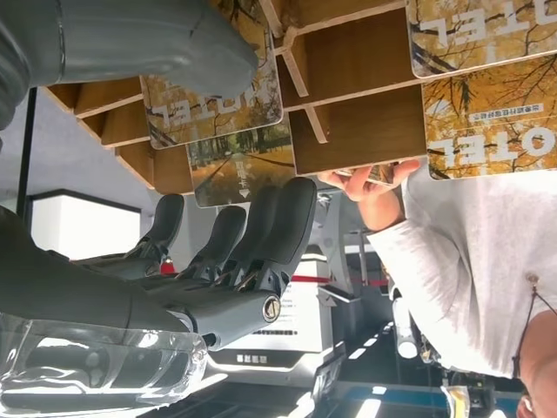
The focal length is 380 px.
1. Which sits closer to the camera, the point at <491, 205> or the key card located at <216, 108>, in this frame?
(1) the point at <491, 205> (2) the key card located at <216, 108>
2
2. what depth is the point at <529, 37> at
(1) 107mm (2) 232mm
1
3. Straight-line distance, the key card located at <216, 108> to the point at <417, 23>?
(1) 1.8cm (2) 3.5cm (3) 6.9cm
3
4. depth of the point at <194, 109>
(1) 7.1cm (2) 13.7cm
2
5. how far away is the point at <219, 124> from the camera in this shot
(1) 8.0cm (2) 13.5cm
2
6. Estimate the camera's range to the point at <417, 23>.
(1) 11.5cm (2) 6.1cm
1
